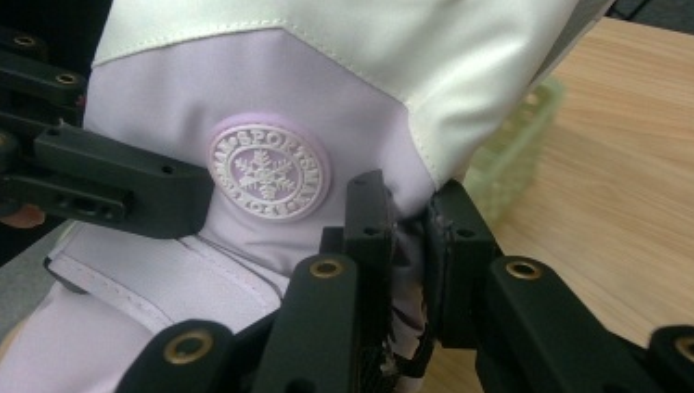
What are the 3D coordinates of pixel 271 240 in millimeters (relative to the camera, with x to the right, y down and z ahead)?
(-23, 14, 127)

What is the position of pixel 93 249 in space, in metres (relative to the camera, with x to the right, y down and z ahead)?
(-0.085, 0.018, 0.139)

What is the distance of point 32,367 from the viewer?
13.7 cm

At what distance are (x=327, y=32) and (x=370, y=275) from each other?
53mm

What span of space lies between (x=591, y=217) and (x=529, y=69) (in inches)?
8.93

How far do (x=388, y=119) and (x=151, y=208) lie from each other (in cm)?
5.8

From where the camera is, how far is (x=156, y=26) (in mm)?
90

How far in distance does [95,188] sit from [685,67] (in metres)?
0.42

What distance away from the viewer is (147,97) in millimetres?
95

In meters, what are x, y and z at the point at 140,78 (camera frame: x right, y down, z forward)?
(-0.047, -0.027, 0.094)

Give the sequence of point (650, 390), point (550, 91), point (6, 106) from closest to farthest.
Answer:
1. point (650, 390)
2. point (6, 106)
3. point (550, 91)

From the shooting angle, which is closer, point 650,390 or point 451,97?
point 650,390

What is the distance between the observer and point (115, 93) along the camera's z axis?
0.314 feet

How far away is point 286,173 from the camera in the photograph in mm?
102

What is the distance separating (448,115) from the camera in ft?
0.30

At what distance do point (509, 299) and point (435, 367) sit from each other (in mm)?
203

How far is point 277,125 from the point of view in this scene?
0.10 metres

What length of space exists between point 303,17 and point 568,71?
345 millimetres

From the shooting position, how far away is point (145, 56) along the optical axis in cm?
9.2

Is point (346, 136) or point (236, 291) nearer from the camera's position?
point (346, 136)

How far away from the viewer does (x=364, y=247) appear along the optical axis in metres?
0.08

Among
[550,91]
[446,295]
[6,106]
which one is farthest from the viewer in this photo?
[550,91]

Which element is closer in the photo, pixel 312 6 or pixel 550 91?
pixel 312 6
